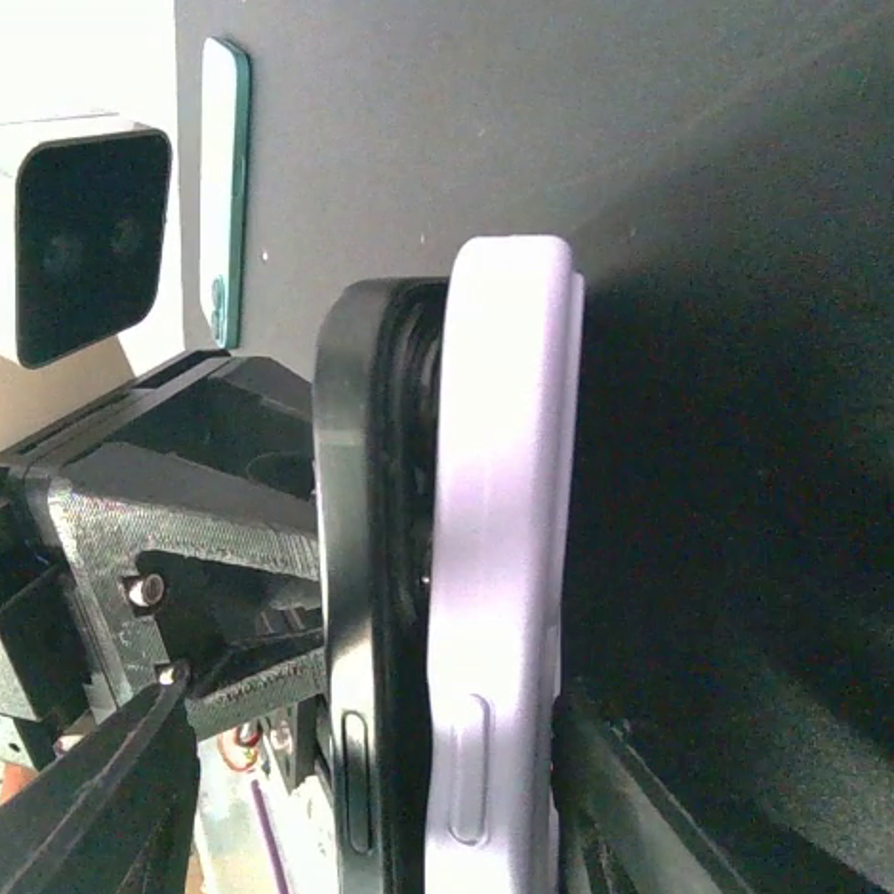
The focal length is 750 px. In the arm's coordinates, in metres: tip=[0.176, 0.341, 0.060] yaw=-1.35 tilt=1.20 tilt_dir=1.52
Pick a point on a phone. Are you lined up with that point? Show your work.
Phone: at (227, 65)
Spot straight below the gripper: (703, 647)
Gap right in the picture ≈ -0.281 m
Gap up in the picture ≈ 0.162 m
Picture right, in the arm's axes = (cos(yaw), sin(yaw)) = (cos(-1.35), sin(-1.35)) = (0.219, -0.976)
Picture up, in the arm's axes = (-sin(yaw), cos(yaw)) = (0.976, 0.219)
Move = gap right × picture right + gap up × picture up = -0.281 × (0.219, -0.976) + 0.162 × (0.976, 0.219) = (0.097, 0.310) m
New position = tip + move = (0.176, 0.341) + (0.097, 0.310) = (0.273, 0.651) m
Length of the move = √(0.097² + 0.310²) = 0.325 m
Lined up (within 0.02 m)? 0.325 ≥ 0.02, so no
